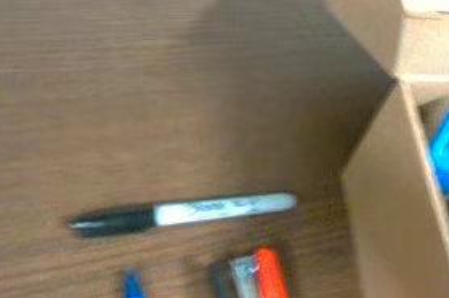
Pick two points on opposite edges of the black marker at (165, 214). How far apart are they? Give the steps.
Actual span ≈ 13.5 cm
Opposite edges: (71, 228), (293, 196)
Span in the image = √((293 - 71)² + (228 - 196)²) = 224 px
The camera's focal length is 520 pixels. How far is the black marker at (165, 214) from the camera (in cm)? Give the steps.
Distance from the camera = focal length × actual span / span in the image = 520 × 13.5 / 224 = 31.3 cm
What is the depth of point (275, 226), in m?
0.329
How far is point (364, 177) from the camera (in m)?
0.312
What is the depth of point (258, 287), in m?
0.290
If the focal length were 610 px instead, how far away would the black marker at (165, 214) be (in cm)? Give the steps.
Distance from the camera = focal length × actual span / span in the image = 610 × 13.5 / 224 = 36.8 cm
